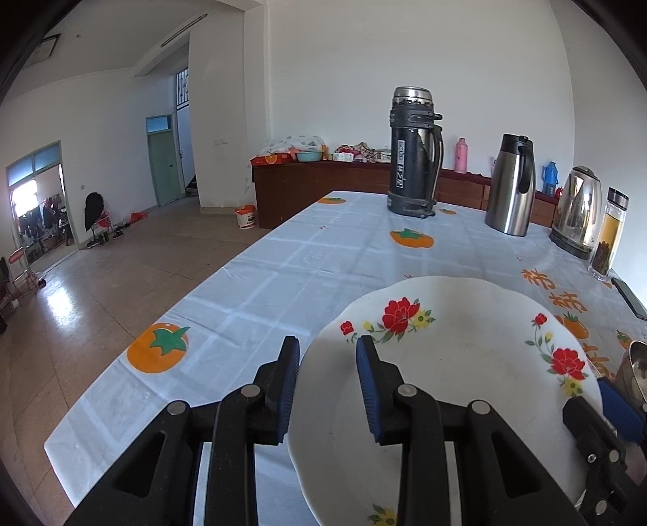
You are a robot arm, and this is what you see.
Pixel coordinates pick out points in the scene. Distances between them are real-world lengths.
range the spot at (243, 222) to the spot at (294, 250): 276 centimetres
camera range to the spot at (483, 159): 194 centimetres
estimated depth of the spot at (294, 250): 42 centimetres
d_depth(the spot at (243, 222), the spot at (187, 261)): 71 centimetres
